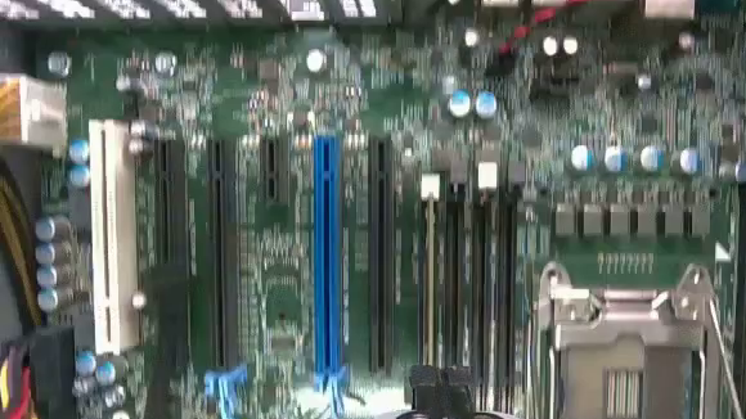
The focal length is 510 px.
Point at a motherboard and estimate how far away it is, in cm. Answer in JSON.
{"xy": [313, 212], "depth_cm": 19.8}
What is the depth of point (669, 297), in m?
0.195
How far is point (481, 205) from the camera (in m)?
0.194
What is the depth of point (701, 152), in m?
0.196
